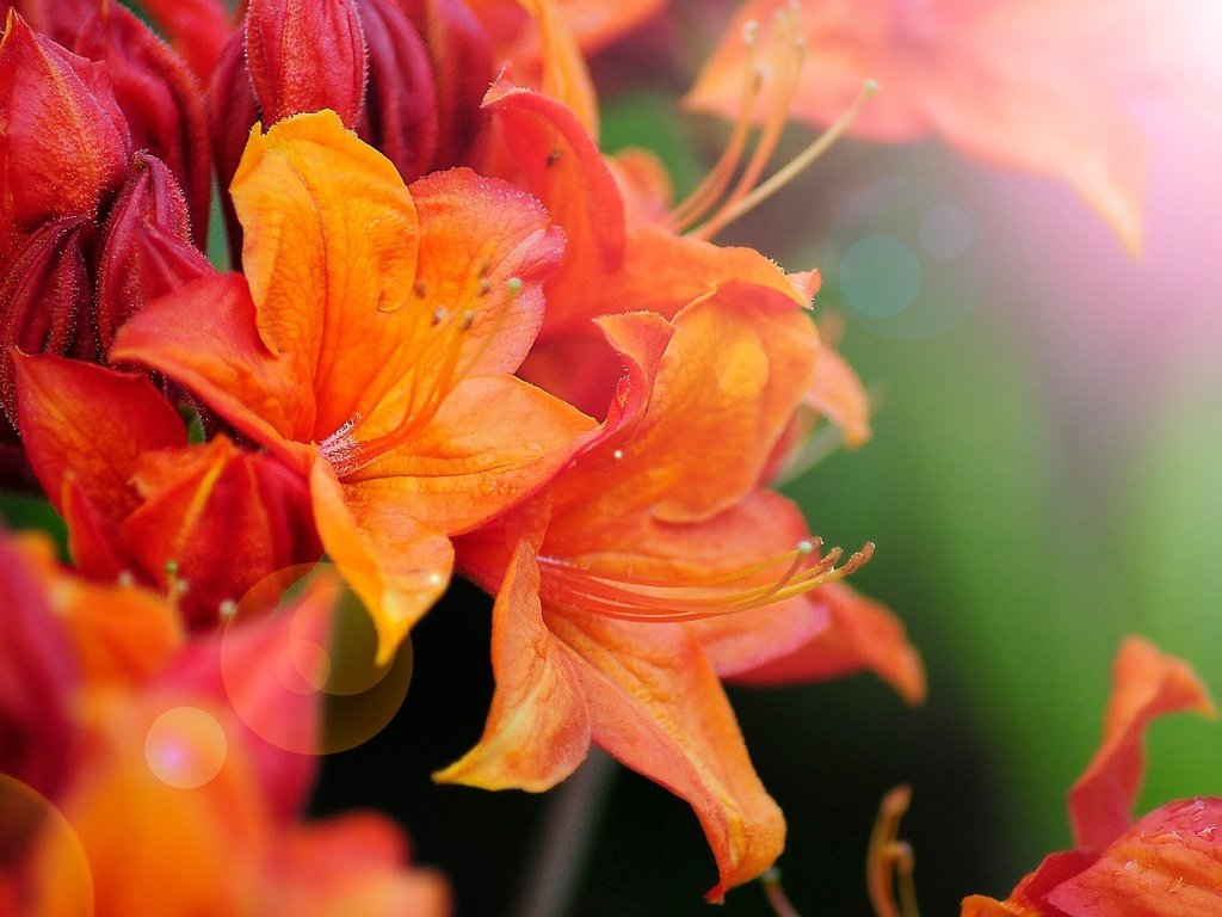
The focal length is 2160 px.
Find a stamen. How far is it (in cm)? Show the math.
Position in the image: (701, 591)
Edges: (549, 596), (869, 557)
Size in pixels = sqrt((869 - 549)^2 + (596 - 557)^2) = 322 px
Physical size ≈ 3.4 cm
Depth = focal length * physical size / size in pixels = 2160 * 3.4 / 322 = 22.8 cm
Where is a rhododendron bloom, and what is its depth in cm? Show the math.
Position in the image: (659, 574)
Edges: (615, 756), (727, 287)
Size in pixels = sqrt((727 - 615)^2 + (756 - 287)^2) = 482 px
Physical size ≈ 5.1 cm
Depth = focal length * physical size / size in pixels = 2160 * 5.1 / 482 = 22.9 cm
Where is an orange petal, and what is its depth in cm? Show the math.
Position in the image: (326, 258)
Edges: (304, 116), (351, 417)
Size in pixels = sqrt((351 - 304)^2 + (417 - 116)^2) = 305 px
Physical size ≈ 2.9 cm
Depth = focal length * physical size / size in pixels = 2160 * 2.9 / 305 = 20.5 cm
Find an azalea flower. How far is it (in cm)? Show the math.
Position in the image: (375, 351)
Edges: (281, 123), (445, 586)
Size in pixels = sqrt((445 - 281)^2 + (586 - 123)^2) = 491 px
Physical size ≈ 4.8 cm
Depth = focal length * physical size / size in pixels = 2160 * 4.8 / 491 = 21.1 cm
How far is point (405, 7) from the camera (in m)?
0.228
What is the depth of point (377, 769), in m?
0.300
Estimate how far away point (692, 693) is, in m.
0.227
